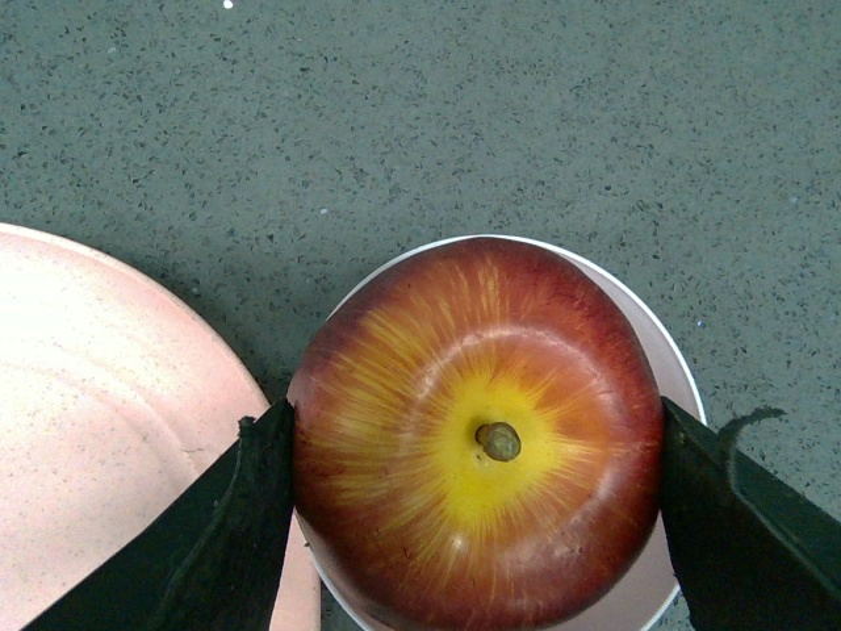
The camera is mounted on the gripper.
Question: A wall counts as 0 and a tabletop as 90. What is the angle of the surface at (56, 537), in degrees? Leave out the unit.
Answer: 89

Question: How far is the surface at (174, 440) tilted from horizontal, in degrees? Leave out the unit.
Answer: 24

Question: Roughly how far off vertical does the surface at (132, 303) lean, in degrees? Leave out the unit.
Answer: 46

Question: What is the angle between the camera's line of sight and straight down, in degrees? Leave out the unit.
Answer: 21

